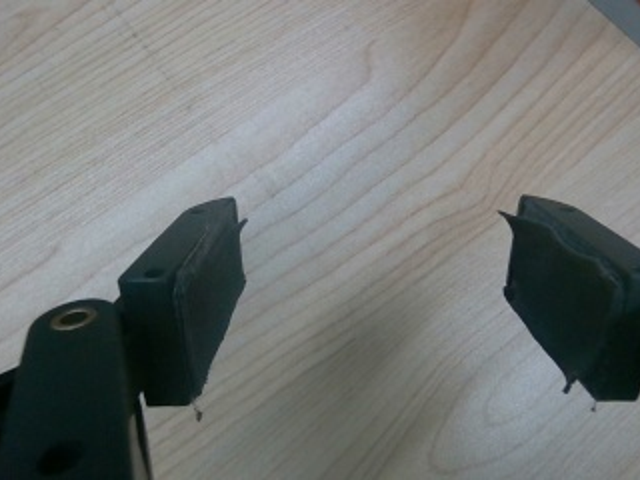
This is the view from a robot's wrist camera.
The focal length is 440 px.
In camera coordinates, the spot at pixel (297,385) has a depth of 13.6 centimeters.
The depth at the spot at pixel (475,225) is 14.6 centimeters.
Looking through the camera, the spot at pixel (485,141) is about 15.4 centimeters away.
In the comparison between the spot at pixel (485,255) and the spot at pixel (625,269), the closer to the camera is the spot at pixel (625,269).
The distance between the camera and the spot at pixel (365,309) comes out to 14.1 centimeters.
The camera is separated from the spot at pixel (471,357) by 13.5 centimeters.
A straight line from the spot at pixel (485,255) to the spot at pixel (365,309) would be 4.4 centimeters long.
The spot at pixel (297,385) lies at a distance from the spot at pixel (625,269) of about 9.7 centimeters.
